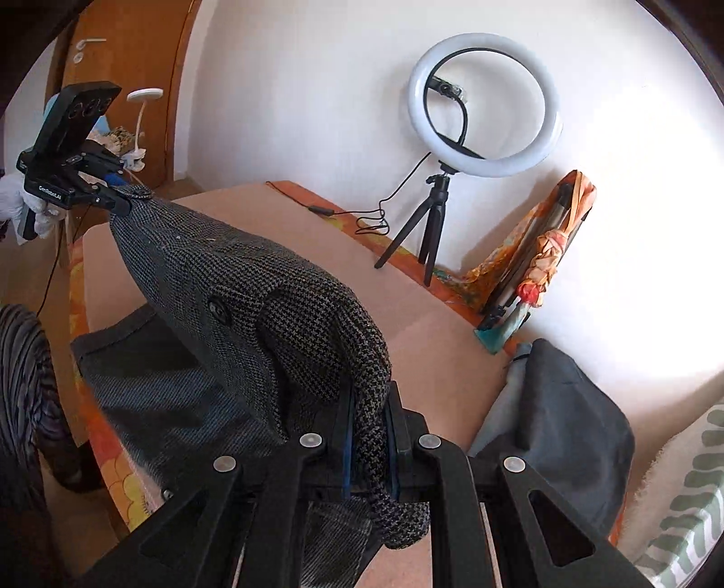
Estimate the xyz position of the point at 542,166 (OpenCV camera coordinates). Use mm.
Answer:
(294, -242, 347)

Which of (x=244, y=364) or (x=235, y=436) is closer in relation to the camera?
(x=244, y=364)

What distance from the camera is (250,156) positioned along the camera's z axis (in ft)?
2.788

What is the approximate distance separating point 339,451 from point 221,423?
200mm

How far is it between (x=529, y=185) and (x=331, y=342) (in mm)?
457

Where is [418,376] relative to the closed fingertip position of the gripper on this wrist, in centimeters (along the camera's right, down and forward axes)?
(7.0, 4.8, 23.2)

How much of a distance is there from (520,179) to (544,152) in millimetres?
109

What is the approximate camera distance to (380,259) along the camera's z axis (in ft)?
1.658

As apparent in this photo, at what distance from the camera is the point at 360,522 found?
201 millimetres

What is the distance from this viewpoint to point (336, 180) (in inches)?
25.65

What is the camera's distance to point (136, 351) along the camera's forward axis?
0.785 ft

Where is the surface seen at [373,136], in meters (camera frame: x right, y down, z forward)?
(0.019, -0.391, 0.531)

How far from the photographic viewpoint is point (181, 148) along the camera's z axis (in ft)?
4.044

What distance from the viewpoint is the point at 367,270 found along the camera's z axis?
0.502m

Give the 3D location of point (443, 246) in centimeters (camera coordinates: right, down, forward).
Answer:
(16.0, -13.4, 54.2)

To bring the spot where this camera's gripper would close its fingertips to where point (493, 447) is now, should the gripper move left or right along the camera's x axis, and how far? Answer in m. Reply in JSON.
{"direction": "right", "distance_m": 0.140}

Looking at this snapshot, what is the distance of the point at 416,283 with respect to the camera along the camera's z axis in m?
0.509

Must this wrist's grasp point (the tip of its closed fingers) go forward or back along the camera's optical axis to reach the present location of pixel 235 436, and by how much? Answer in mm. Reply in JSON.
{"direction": "forward", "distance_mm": 85}

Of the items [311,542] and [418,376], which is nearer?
[311,542]

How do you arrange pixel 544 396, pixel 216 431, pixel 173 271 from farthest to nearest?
pixel 544 396, pixel 216 431, pixel 173 271

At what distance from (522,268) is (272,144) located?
32.13 inches

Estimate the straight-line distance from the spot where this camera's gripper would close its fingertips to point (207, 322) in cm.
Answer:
8.9

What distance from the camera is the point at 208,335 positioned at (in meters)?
0.133

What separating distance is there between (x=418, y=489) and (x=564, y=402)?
355mm

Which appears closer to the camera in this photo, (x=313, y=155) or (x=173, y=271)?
(x=173, y=271)

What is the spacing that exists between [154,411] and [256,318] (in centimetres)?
19.7

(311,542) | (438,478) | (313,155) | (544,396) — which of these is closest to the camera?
(438,478)
